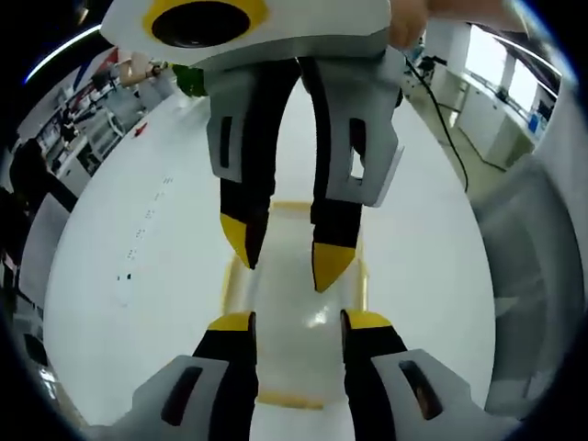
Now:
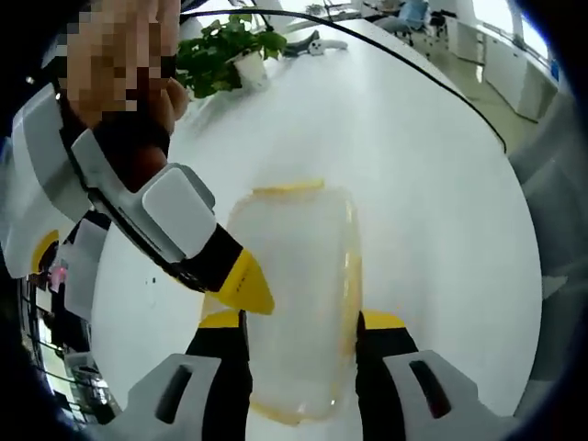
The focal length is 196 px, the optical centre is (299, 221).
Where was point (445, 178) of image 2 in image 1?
[418, 212]
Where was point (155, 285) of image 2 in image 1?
[130, 281]
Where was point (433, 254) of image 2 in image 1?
[409, 268]
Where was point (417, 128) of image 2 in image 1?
[399, 169]
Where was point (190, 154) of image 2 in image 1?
[178, 151]
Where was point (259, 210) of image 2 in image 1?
hidden
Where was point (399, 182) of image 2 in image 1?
[383, 211]
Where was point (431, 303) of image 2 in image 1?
[409, 305]
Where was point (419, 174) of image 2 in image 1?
[399, 206]
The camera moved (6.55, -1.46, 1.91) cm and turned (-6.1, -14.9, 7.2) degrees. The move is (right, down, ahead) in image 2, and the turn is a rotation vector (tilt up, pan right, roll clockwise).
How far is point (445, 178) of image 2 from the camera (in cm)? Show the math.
Same point in image 1: (418, 212)
Lens distortion: too large to triangulate
Depth ≈ 18.1 cm
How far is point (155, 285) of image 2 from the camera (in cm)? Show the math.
Same point in image 1: (130, 281)
Lens distortion: too large to triangulate
Depth ≈ 27.3 cm
